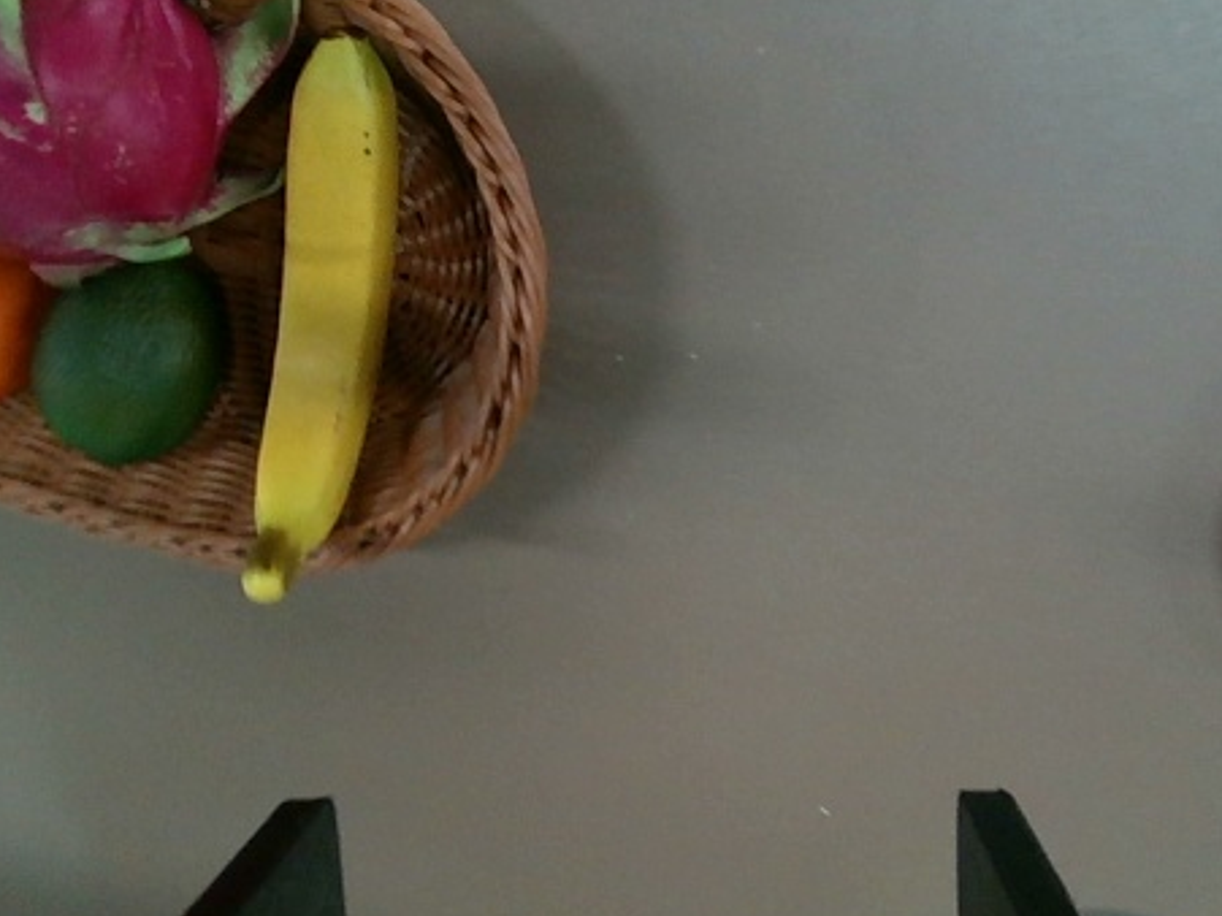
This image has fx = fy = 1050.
If the image were rotated by two quarter turns, would the banana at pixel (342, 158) sit on the right or left?

right

If the hand sits mid-frame, which side of it, right or left, has less room to spare because of the banana?

left

